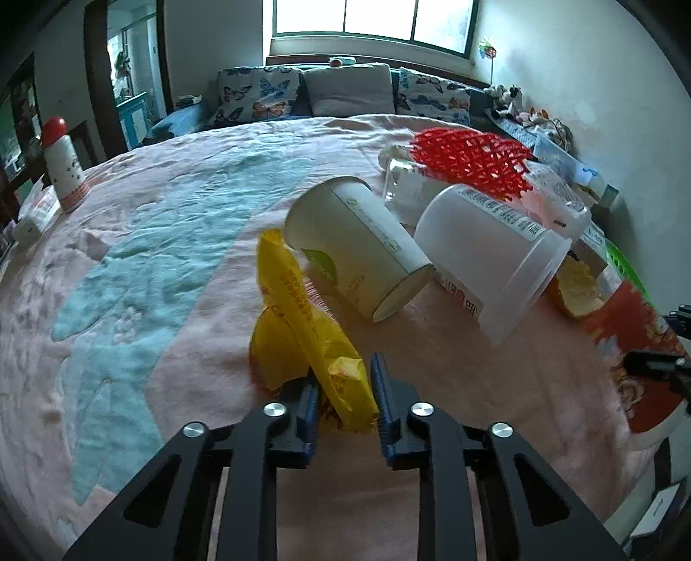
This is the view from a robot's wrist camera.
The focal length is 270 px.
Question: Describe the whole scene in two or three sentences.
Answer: A black two-fingered gripper reaches over a pink and blue cloth, with a crumpled yellow wrapper at its fingertips. Beyond the wrapper are a pale paper cup, a translucent plastic container, red netting and other packaging. In the background there is a blue sofa with cushions beneath a bright window.

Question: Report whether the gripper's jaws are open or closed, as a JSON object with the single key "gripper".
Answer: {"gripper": "open"}

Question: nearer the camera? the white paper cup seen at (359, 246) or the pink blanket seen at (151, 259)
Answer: the white paper cup

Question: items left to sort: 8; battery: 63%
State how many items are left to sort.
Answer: There are 8 items left to sort.

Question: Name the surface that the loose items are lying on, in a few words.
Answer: A pink and blue bedspread

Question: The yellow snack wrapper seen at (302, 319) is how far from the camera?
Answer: 9.9 cm

